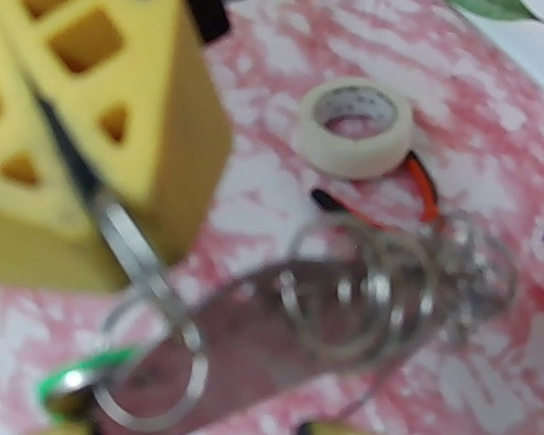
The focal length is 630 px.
Find the depth of pixel column 222, row 195. Measure in inches. Roughly is fine. 23in
Quick one: pixel column 37, row 410 or pixel column 182, row 72, which is farther out from the camera? Pixel column 37, row 410
Work out how far pixel column 67, row 315 is from the camera's viewpoint. Measure in inches. Roughly is fine. 20in
Tell me how far into the scene pixel column 46, row 129 sits, measured from the camera. Measure in inches. Roughly is fine. 3in
Estimate how far from the lens pixel column 475, row 398 is. Measure in inches. Roughly is fine. 18in
Now find how far pixel column 380, row 426 is from pixel column 37, row 410. Measure in inches. Roughly is fine. 10in
So how far away from us is pixel column 380, row 426 in this picture (inches)? Roughly is fine. 18in
